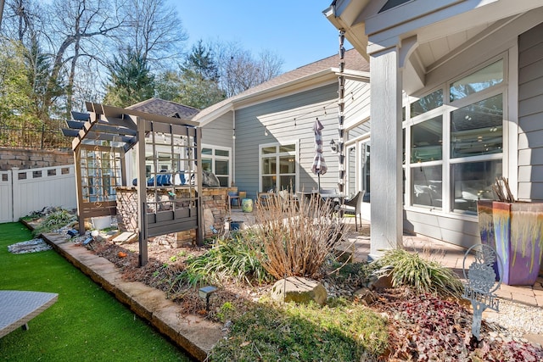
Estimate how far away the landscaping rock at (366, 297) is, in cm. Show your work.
Edges: (354, 296), (376, 296)
Physical size ≈ 19.9 cm
Apparent size = 376 - 354 = 22 px
Focal length ≈ 260 px
Distance = focal length * physical size / apparent size = 260 * 19.9 / 22 = 235.2 cm
